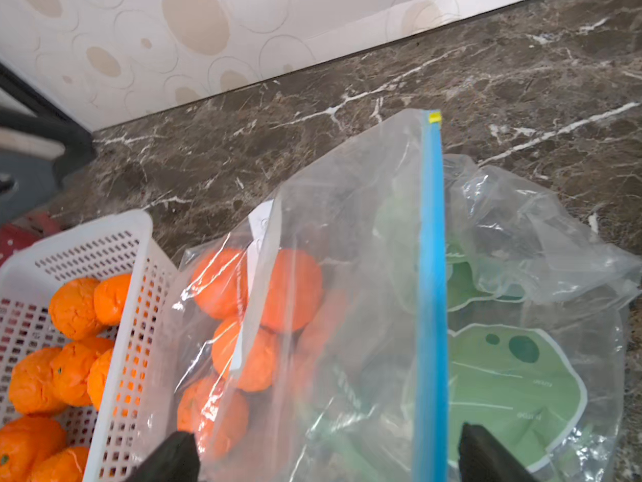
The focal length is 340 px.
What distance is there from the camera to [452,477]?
0.809 feet

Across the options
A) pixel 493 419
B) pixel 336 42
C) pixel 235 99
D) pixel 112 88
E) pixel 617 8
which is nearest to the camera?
pixel 493 419

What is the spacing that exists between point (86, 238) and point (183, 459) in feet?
1.326

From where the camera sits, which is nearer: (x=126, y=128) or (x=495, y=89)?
(x=495, y=89)

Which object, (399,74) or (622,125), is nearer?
(622,125)

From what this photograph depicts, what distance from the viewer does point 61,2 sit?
567 mm

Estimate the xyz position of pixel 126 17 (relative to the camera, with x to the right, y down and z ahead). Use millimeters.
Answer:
(-316, -339, 573)

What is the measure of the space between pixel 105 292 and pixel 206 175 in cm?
21.7

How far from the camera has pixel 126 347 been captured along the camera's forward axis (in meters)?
0.295

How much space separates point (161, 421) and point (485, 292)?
334 mm

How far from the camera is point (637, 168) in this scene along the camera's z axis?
289 mm

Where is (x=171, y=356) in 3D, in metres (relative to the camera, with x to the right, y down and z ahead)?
(-0.163, 0.118, 0.376)

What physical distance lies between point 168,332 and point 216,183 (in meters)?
0.220

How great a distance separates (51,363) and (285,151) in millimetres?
359

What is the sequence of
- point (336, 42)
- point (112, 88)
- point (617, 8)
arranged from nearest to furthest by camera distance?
point (617, 8) → point (336, 42) → point (112, 88)

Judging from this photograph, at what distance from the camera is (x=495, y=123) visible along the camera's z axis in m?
0.366

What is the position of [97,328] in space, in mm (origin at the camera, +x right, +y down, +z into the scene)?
(-275, 101, 424)

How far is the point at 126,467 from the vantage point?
0.295m

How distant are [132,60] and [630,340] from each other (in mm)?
787

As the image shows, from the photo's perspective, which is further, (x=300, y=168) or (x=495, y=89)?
(x=300, y=168)

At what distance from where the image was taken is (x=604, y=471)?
0.710 feet

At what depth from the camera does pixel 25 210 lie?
5.98 inches

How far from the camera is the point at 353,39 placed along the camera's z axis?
0.545m
